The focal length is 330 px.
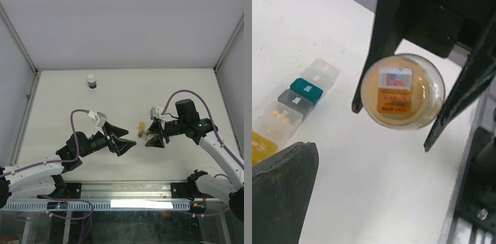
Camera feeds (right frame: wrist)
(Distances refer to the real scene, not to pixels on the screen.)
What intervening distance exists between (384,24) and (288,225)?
137mm

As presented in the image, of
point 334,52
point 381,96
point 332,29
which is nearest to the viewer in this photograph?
point 381,96

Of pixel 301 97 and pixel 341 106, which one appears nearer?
pixel 301 97

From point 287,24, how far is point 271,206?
0.504 meters

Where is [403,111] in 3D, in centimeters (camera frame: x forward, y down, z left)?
(17.7, -0.6, -1.6)

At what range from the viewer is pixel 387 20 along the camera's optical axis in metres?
0.207

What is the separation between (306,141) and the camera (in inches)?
16.49

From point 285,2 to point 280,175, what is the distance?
55.6 centimetres

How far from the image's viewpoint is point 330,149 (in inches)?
16.70

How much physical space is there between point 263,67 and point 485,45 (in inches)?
14.22

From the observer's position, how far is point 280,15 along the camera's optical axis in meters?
0.568

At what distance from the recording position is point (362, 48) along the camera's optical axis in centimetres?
59.6

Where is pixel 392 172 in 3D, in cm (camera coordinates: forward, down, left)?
(43.5, 6.6, -2.4)

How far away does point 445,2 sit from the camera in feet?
0.697

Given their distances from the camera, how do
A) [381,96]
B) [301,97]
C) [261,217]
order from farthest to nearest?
[301,97] → [381,96] → [261,217]

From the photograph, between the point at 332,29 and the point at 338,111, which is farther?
the point at 332,29

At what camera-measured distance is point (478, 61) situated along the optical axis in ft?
0.643

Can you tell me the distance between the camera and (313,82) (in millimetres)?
459

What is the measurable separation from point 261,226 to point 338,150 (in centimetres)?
32.7

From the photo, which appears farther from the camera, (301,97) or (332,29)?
(332,29)

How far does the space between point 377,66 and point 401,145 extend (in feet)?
0.997

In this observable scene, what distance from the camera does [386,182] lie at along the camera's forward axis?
1.384 feet

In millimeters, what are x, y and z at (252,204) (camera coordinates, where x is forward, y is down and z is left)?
(96, 23, 34)
